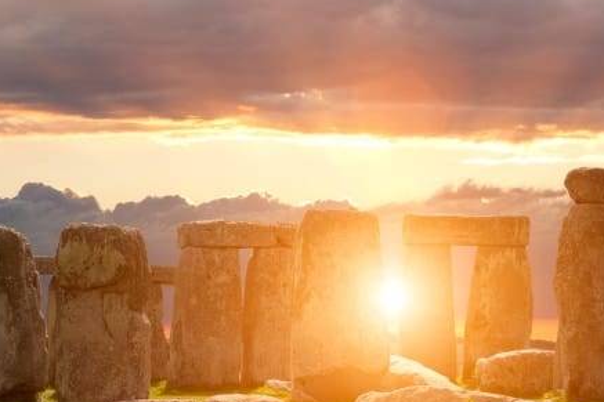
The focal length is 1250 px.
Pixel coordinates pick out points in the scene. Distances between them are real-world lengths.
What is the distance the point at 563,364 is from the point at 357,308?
4.80 metres

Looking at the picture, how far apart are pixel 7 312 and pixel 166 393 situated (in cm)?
712

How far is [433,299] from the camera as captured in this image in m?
35.1

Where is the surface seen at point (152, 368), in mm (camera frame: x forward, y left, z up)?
(34333, 4044, -4551)

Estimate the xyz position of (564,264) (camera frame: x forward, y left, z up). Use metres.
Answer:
(26.29, -5.57, -1.35)

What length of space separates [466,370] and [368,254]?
10.3 m

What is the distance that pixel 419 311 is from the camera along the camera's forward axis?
35.1m

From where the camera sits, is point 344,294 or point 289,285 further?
point 289,285

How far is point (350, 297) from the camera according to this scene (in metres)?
24.7

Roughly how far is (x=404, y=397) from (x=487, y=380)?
24.9 ft

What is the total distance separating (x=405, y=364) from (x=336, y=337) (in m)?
3.35

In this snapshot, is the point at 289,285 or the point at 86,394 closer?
the point at 86,394

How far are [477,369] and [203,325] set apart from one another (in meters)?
7.20

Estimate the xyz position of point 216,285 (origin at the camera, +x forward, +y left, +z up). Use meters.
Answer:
(32.26, 2.18, -2.16)

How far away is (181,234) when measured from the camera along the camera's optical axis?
32.9 meters

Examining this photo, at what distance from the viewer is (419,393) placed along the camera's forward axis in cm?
2090

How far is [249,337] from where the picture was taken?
32409 millimetres

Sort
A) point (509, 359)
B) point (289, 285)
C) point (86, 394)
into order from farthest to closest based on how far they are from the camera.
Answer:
point (289, 285), point (509, 359), point (86, 394)

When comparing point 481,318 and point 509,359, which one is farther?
point 481,318

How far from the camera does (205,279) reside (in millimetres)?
32285

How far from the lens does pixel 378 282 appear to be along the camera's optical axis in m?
25.2

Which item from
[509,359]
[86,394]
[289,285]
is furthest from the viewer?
[289,285]

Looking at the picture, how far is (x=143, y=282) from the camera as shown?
23.4m
